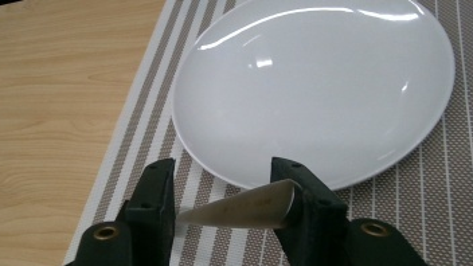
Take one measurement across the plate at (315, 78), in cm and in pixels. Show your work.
Physical span ~ 19.3 cm
Edge pixels: (174, 94), (449, 94)
Apparent span = 449 - 174 = 275 px
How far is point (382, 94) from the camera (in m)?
0.21
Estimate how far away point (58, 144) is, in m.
0.31
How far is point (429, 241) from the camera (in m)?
0.17
